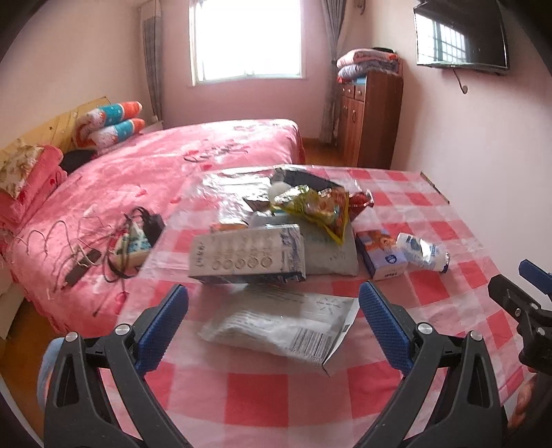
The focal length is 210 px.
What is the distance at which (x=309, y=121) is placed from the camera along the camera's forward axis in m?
2.369

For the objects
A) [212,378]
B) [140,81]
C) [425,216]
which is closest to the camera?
[212,378]

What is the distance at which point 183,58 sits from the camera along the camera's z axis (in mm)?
1924

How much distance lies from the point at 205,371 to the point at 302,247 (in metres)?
0.168

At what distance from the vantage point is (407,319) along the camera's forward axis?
70 mm

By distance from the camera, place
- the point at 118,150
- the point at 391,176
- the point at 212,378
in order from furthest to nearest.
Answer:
1. the point at 118,150
2. the point at 391,176
3. the point at 212,378

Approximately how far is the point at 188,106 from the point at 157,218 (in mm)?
2674

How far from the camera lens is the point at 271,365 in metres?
0.169

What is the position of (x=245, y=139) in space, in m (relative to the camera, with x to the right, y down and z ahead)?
(-0.149, -0.460, 1.063)

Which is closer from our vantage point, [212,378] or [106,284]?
[212,378]

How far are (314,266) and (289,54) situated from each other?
270.4 centimetres

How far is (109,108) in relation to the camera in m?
1.249

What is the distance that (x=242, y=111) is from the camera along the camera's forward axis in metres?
2.367

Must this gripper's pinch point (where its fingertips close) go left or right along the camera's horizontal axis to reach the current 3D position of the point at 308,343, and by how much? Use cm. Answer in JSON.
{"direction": "right", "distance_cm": 3.0}

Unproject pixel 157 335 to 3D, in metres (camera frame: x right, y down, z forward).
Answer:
(-0.049, 0.047, 0.071)

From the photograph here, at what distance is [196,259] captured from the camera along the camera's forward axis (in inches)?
9.18

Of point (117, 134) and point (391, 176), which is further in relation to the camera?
point (117, 134)

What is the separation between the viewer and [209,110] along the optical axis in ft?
7.800

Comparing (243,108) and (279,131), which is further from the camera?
(243,108)

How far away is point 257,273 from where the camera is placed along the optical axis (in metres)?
0.207

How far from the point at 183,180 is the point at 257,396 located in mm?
713

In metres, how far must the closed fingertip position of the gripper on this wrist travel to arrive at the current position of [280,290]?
0.097

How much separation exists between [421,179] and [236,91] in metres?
2.484

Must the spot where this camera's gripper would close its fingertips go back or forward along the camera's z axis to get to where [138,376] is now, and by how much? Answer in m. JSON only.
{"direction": "back", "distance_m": 0.089}

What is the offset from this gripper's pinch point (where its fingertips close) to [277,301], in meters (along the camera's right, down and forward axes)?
(0.005, 0.042, 0.076)

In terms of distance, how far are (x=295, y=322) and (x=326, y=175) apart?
376 millimetres

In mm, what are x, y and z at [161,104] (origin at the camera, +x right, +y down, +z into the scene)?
(-1545, -1673, 2286)
